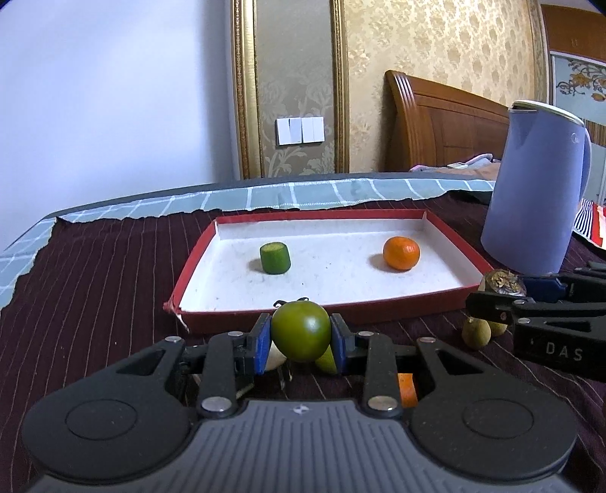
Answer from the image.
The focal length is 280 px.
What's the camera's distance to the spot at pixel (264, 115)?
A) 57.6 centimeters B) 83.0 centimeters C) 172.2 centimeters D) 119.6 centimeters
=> B)
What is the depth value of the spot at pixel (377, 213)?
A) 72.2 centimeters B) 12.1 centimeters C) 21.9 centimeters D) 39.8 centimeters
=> D)
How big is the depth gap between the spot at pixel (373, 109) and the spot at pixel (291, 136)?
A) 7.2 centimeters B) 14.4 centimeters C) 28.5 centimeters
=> B)
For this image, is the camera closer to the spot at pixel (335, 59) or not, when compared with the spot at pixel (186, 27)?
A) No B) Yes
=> A)
